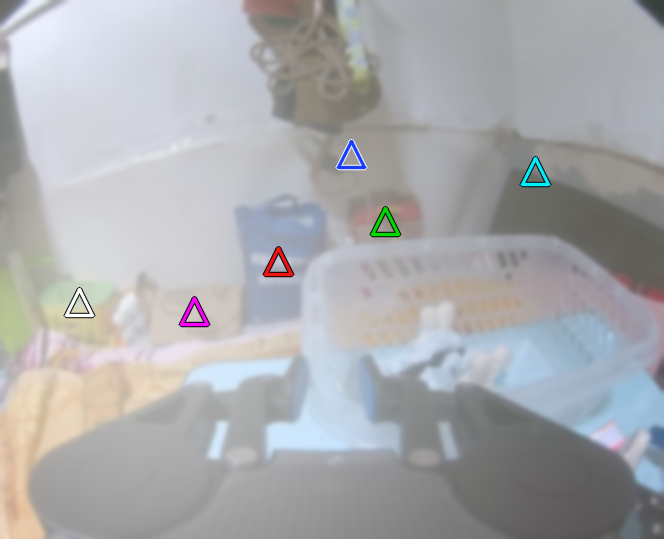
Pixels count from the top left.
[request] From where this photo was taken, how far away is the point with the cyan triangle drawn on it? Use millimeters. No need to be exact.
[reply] about 1013 mm
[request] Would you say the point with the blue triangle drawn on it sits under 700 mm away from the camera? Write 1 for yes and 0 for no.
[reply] 0
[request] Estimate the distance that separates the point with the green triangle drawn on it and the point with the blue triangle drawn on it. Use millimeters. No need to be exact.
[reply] about 259 mm
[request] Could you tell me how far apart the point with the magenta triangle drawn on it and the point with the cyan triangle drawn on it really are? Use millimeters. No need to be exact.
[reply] about 1416 mm
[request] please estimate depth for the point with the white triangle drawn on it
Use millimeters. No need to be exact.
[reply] about 709 mm
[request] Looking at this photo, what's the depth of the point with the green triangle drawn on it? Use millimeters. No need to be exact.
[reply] about 1033 mm
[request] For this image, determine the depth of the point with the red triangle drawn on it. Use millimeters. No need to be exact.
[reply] about 867 mm
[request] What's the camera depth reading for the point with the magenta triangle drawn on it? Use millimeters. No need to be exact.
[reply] about 925 mm
